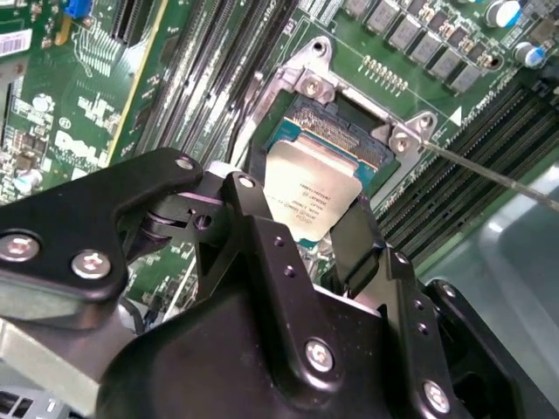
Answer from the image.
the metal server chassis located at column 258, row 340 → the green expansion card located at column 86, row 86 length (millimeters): 139
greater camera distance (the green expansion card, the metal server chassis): green expansion card
